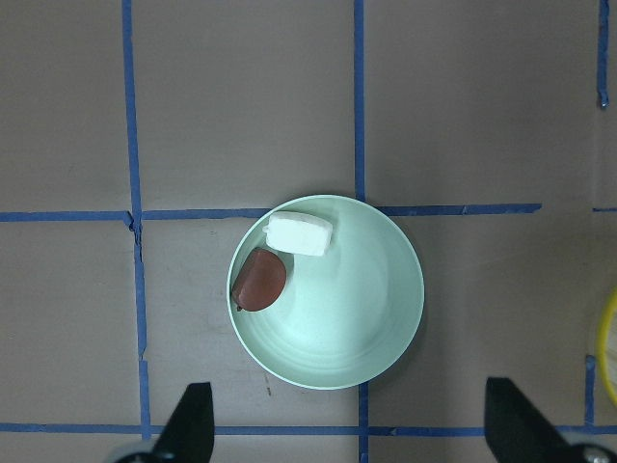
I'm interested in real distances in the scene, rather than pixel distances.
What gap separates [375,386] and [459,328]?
0.11 m

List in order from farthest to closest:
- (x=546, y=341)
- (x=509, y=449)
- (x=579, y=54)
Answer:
1. (x=546, y=341)
2. (x=579, y=54)
3. (x=509, y=449)

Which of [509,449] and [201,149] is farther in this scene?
[201,149]

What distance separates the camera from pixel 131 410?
0.52m

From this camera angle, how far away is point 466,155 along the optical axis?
1.492 ft

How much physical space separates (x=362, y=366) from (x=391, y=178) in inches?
7.78

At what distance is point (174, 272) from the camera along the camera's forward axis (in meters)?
0.49

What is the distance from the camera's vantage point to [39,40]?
45.7cm

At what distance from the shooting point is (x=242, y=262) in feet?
1.52

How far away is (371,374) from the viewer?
46.3 centimetres

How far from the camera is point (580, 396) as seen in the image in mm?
487

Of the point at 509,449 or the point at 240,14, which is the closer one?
the point at 509,449

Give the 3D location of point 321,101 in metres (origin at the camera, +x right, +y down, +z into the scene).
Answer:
(0.005, -0.131, 0.455)

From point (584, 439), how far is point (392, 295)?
0.875 ft

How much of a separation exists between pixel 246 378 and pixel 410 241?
0.770 ft

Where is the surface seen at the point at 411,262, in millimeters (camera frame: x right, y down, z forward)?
(97, 31, 460)

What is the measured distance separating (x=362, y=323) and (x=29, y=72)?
435mm

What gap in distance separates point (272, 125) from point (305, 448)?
356 mm

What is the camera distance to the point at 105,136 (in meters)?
0.47

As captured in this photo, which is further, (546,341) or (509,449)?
(546,341)

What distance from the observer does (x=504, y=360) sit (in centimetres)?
48.5

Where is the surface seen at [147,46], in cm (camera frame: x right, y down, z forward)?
(-17.0, -18.7, 45.4)

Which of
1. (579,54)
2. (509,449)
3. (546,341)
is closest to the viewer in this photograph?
(509,449)
